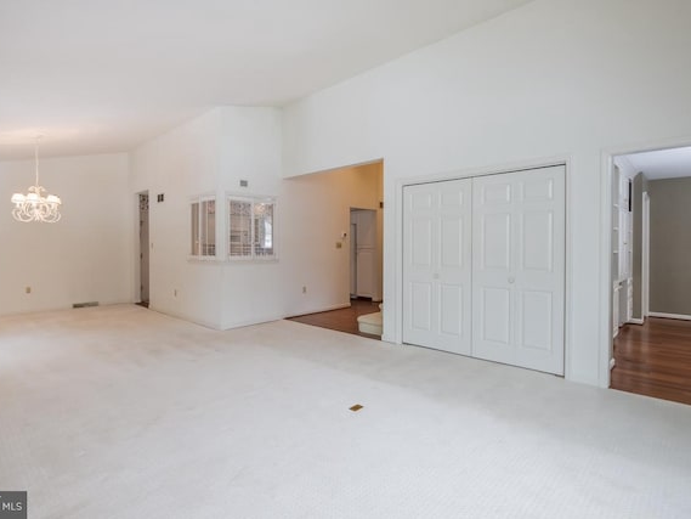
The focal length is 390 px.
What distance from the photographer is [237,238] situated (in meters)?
6.10

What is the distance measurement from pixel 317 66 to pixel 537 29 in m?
2.45

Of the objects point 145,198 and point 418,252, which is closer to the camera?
point 418,252

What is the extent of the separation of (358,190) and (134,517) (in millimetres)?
7051

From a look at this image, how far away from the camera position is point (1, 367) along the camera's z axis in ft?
13.0

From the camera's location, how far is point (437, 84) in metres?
4.53

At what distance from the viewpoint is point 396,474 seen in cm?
216

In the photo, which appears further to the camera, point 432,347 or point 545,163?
point 432,347

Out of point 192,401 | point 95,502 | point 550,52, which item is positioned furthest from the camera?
point 550,52

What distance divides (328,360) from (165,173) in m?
5.14

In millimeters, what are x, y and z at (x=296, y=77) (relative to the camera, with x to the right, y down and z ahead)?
(-654, -2437, 5131)

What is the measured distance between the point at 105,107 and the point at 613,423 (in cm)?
639

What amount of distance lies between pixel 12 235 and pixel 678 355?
414 inches

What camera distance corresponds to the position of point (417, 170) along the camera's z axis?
15.6 ft

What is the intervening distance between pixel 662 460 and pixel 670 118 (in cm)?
258

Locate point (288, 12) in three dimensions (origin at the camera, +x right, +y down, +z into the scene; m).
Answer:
(-0.52, -2.24, 3.48)

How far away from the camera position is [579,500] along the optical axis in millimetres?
1976

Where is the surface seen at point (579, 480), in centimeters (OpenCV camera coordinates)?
(127, 120, 214)

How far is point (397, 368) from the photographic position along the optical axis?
13.2ft

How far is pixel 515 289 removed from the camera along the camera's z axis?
4.09 m

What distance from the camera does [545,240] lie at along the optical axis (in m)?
3.88

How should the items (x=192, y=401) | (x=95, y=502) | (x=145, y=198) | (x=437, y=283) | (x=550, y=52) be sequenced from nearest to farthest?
(x=95, y=502), (x=192, y=401), (x=550, y=52), (x=437, y=283), (x=145, y=198)

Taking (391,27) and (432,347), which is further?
(432,347)
